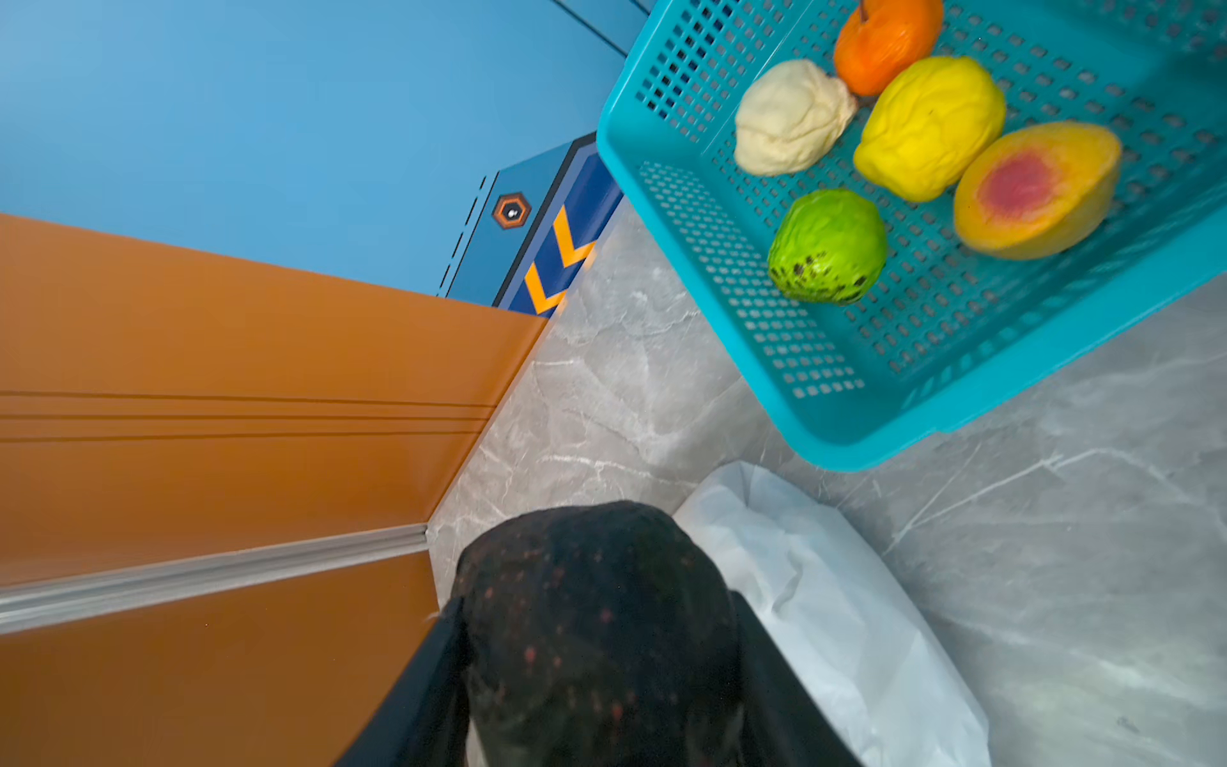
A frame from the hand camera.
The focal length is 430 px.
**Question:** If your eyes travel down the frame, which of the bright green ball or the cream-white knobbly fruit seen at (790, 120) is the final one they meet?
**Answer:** the bright green ball

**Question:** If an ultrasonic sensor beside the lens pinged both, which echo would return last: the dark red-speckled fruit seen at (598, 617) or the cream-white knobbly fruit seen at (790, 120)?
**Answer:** the cream-white knobbly fruit

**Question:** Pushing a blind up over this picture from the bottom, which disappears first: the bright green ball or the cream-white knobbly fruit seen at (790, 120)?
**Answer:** the bright green ball

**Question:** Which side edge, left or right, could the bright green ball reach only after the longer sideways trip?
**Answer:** left

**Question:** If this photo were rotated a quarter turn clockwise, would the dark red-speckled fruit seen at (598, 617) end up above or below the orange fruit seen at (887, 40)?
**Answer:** above

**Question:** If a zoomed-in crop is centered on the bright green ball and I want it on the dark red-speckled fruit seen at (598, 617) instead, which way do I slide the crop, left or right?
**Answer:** left

